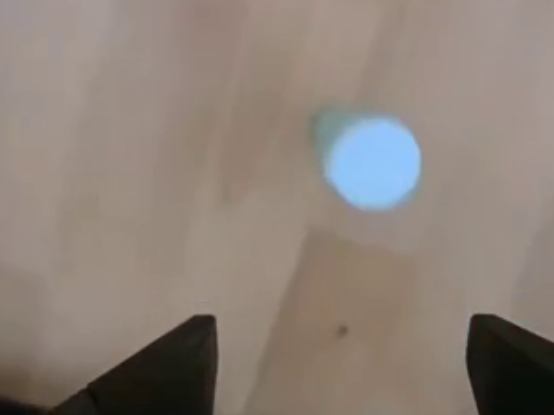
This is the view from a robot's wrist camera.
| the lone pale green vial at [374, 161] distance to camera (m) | 0.17 |
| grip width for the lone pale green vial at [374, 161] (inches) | 1 |
